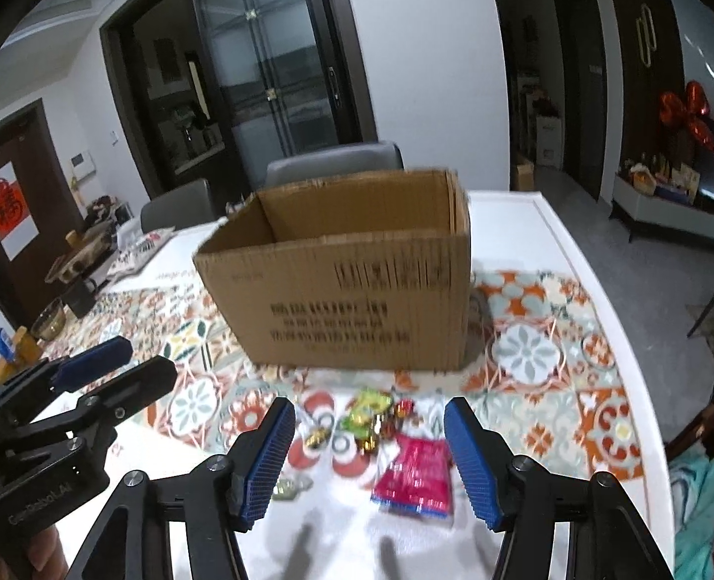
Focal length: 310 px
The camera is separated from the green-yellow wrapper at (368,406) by 0.260 m.
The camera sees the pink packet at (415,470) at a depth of 0.187 m.
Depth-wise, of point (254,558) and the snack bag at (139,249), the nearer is point (254,558).
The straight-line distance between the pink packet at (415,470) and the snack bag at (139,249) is 0.873 m.
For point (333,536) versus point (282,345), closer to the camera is point (333,536).
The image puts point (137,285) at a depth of 0.629 m.
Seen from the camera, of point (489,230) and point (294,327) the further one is point (489,230).
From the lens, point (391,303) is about 0.233 m away.
